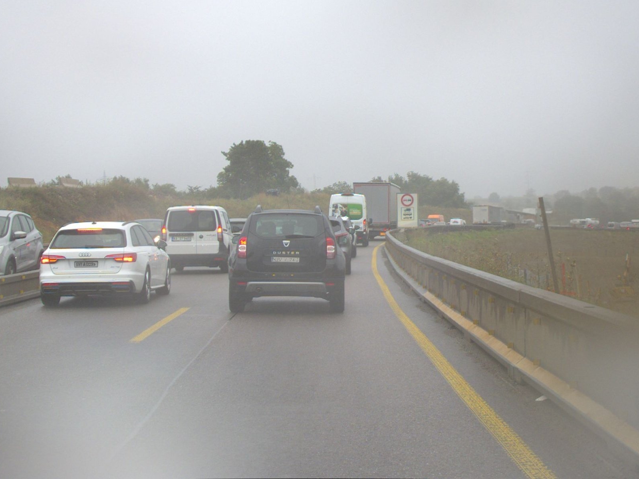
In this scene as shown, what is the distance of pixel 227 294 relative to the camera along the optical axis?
2046 centimetres

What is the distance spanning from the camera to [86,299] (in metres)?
22.1

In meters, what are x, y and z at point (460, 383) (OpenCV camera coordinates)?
(1.47, 1.49, 14.31)

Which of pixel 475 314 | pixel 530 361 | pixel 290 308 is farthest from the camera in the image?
pixel 290 308

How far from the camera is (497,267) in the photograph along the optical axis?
14.3m

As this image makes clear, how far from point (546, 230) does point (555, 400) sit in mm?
3884

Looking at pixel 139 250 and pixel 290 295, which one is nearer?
pixel 290 295

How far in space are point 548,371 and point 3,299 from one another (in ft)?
42.5

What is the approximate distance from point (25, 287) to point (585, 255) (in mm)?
12607

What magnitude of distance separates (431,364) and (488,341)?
63 cm

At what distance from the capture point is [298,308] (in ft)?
67.0

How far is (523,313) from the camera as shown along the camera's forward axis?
12570 millimetres

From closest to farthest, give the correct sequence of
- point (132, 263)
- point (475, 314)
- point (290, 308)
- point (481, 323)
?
point (481, 323) < point (475, 314) < point (290, 308) < point (132, 263)

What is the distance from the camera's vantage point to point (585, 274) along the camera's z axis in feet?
46.4

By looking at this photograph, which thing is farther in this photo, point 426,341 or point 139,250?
point 139,250

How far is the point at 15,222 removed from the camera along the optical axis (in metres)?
21.8

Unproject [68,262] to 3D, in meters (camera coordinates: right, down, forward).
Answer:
(-4.04, 0.38, 22.05)

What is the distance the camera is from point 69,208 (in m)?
22.0

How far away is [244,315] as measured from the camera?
20.6 meters

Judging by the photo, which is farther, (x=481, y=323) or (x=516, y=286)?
(x=481, y=323)

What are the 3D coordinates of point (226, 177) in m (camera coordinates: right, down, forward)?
(-1.39, -0.92, 20.37)

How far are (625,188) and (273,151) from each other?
7.47 m

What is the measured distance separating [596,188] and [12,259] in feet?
51.1
